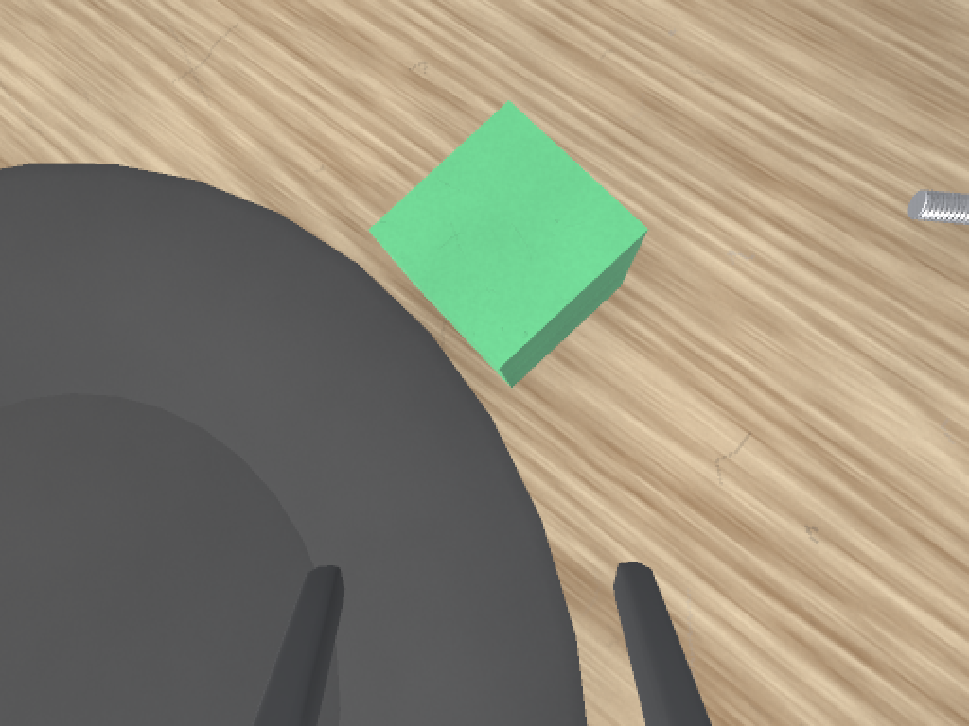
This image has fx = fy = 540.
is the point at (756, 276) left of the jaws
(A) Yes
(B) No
(B)

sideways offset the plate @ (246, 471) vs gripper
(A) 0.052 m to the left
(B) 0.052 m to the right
(A)

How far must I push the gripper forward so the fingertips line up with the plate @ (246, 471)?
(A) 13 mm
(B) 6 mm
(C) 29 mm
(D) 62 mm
(C)

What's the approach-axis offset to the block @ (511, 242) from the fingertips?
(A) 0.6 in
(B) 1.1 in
(B)

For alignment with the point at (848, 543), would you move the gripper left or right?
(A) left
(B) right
(B)

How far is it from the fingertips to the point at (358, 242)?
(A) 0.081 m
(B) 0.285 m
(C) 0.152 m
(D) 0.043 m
(A)

